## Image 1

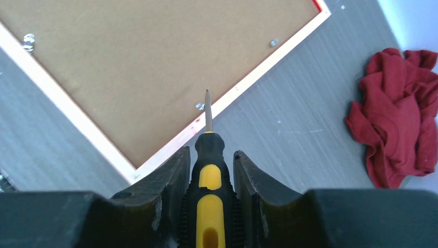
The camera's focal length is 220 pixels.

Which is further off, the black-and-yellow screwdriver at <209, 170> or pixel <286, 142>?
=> pixel <286, 142>
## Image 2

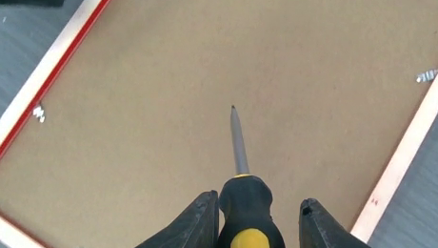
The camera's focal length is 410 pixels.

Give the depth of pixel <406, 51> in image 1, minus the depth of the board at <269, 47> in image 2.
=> 12.3 cm
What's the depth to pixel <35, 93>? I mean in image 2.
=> 40.2 cm
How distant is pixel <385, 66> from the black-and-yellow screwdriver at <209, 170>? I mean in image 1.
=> 45.7 cm
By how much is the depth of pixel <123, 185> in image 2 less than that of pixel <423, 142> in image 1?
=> 6.1 cm
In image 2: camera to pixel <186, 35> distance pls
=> 39.8 cm
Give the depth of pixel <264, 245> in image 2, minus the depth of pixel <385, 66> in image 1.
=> -29.9 cm
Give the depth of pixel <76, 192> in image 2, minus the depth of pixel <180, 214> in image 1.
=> 27.1 cm
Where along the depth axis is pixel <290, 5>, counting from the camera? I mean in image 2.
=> 38.6 cm
